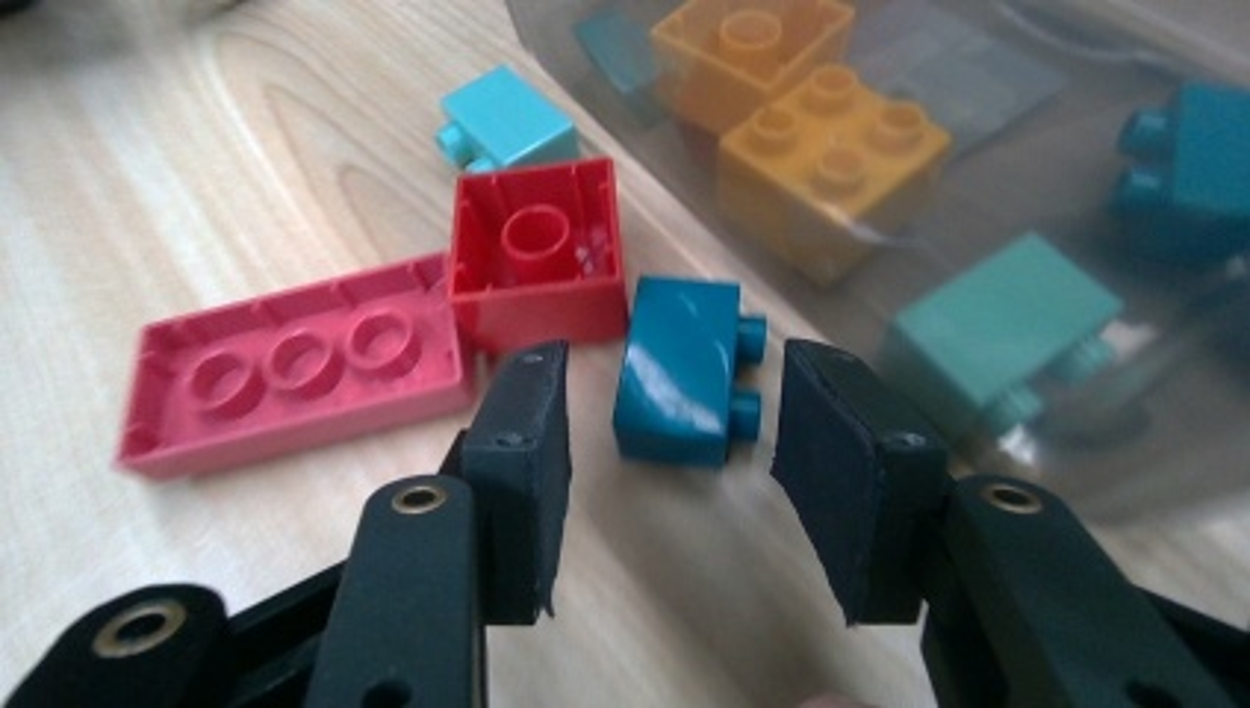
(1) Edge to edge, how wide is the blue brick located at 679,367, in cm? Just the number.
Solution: 2.0
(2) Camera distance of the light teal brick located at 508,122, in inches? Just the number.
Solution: 5.8
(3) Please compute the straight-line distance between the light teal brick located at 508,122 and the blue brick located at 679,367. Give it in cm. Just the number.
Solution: 7.6
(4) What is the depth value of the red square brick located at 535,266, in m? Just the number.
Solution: 0.119
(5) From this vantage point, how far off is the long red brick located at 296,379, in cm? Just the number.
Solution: 12.4
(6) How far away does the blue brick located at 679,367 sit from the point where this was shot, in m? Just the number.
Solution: 0.110
